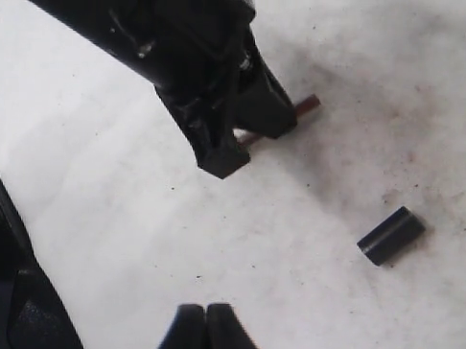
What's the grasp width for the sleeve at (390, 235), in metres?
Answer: I'd put it at 0.017 m.
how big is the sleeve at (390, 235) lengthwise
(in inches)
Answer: Somewhere around 1.4 in.
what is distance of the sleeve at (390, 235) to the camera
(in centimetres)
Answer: The depth is 26.2 cm.
